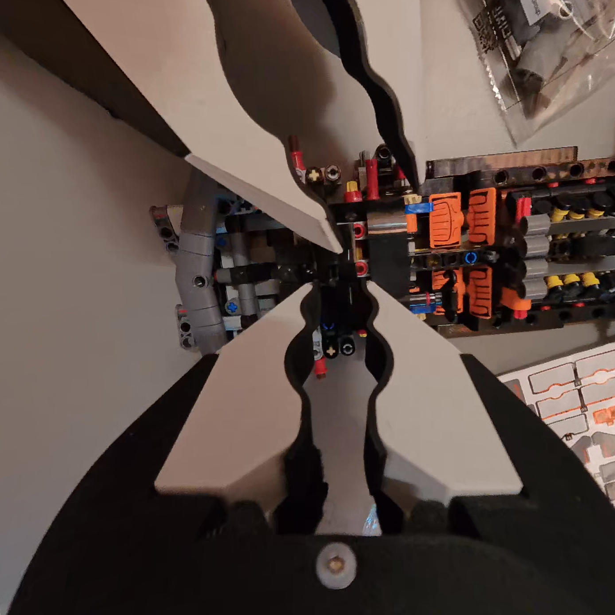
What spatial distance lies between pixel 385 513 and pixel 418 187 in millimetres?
194

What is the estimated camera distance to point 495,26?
0.153m

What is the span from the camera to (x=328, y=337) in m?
0.169

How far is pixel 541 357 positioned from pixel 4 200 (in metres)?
0.297

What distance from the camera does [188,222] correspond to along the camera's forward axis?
159 millimetres

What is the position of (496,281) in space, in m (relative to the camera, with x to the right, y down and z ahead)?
(0.085, -0.012, 0.152)

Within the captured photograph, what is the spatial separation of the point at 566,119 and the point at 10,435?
13.89 inches

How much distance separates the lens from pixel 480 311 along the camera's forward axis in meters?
0.159

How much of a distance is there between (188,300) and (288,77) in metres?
0.115

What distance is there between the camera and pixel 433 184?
0.166 meters

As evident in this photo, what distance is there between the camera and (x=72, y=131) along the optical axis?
190 mm

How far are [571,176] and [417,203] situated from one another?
0.066 metres

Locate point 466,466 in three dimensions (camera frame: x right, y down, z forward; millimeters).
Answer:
(30, 30, 63)

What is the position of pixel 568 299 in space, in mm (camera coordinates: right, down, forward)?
(124, -4, 157)

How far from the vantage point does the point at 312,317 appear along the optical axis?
117mm

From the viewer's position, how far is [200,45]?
8.8 cm

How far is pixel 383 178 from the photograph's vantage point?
0.157 meters
